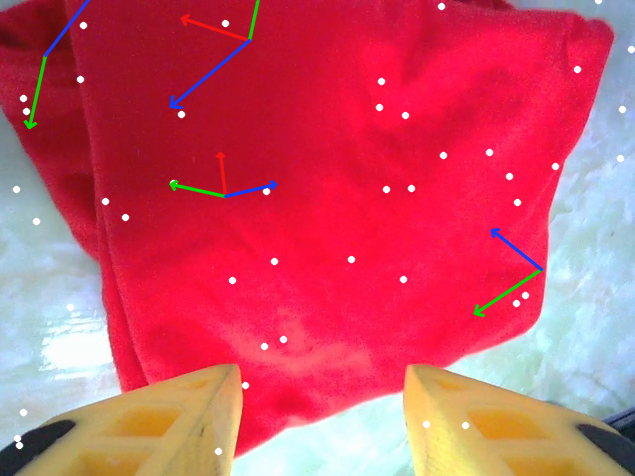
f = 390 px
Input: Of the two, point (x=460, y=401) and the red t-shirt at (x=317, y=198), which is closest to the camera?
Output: Point (x=460, y=401) is nearer.
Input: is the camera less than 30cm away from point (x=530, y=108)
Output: Yep.
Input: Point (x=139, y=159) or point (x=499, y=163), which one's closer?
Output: I'd say point (x=139, y=159).
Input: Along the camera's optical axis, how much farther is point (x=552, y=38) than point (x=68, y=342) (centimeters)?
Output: 4.2cm, approximately.
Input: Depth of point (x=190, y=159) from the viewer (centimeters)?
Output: It's 14.6cm away.
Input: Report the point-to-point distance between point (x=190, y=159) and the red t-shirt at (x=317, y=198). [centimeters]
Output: It comes to 5.6cm.
